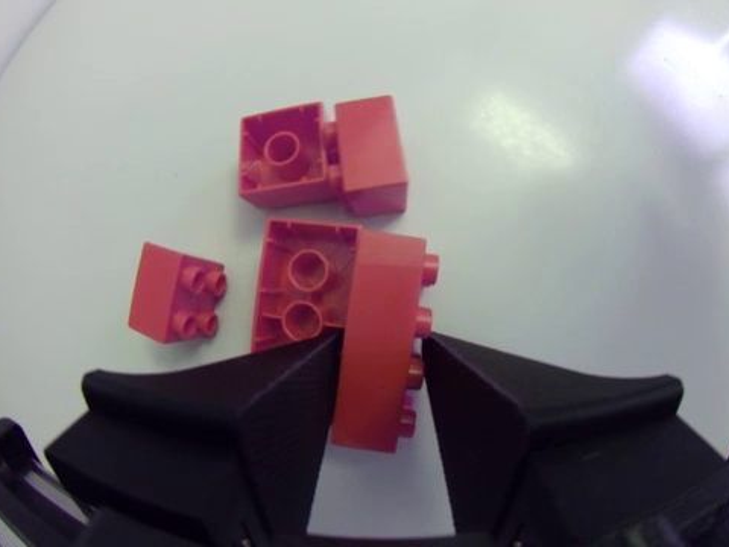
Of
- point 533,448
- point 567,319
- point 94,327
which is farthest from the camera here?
point 94,327

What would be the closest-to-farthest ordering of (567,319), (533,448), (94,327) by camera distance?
(533,448)
(567,319)
(94,327)

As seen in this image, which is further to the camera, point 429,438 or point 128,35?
point 128,35

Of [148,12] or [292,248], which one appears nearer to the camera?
[292,248]

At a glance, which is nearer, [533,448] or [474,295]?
[533,448]

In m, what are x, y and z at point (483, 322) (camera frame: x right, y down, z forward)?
(0.043, 0.019, 0.120)

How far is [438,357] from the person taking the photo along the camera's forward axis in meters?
0.090

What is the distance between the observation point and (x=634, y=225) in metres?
0.116

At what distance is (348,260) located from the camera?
0.383 ft

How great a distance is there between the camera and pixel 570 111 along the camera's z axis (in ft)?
0.403

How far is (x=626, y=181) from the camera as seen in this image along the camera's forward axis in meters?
0.118

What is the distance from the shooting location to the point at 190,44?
146 millimetres

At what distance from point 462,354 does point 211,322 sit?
0.094 m

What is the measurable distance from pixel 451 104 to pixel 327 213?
0.069 metres

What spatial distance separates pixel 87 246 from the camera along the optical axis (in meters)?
0.142

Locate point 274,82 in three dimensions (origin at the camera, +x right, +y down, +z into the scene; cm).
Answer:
(-4.3, -8.6, 13.7)

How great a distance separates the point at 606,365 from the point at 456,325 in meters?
0.069

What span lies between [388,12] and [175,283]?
0.155 metres

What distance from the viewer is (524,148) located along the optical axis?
12.4 centimetres

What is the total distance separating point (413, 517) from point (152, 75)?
0.258 m

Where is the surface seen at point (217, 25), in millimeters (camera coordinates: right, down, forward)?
(-86, -138, 146)

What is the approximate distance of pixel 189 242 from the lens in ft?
0.441

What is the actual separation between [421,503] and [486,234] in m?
0.111
